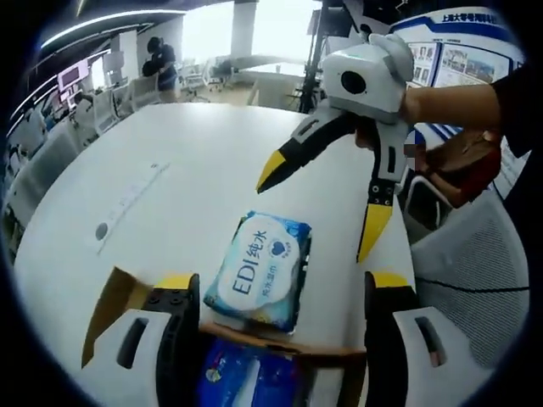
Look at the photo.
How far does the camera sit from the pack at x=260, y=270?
Somewhere near 17.1 centimetres.

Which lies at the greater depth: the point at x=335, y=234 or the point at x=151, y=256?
The point at x=335, y=234 is more distant.

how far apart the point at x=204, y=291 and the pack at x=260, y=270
It comes to 10.0 centimetres.

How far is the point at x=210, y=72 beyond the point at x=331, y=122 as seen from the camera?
Close to 303.7 centimetres.

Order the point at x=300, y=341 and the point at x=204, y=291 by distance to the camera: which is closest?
The point at x=300, y=341, by the look of it.

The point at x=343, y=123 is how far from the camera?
16.7 centimetres.

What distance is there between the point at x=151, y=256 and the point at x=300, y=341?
I get 24.9 centimetres.

